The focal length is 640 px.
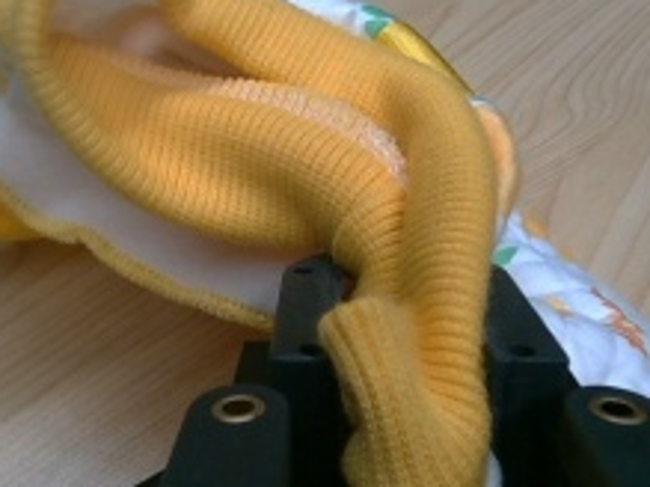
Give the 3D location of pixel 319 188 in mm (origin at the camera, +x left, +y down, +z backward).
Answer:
(1, -8, -96)

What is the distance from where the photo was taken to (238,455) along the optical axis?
0.206ft

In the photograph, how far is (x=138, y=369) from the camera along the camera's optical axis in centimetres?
17.6

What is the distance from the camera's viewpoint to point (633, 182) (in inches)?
9.36

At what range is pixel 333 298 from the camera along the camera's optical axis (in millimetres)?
92

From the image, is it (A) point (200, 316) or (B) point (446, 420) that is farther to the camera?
(A) point (200, 316)

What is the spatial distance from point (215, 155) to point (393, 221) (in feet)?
0.095

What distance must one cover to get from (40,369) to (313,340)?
0.122 metres

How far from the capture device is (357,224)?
9.5cm

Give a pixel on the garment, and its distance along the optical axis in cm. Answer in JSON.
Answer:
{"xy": [396, 283], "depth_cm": 8.9}

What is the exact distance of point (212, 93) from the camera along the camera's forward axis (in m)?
0.100

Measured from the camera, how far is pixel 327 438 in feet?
0.262

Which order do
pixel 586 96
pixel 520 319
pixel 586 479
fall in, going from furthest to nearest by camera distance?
pixel 586 96
pixel 520 319
pixel 586 479

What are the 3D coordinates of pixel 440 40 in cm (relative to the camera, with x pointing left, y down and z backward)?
(-4.9, -8.6, -27.7)

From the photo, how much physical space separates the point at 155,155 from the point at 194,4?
0.079ft

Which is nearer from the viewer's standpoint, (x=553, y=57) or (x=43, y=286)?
(x=43, y=286)

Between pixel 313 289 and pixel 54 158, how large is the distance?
0.049 metres

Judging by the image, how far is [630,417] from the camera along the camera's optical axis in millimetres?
71
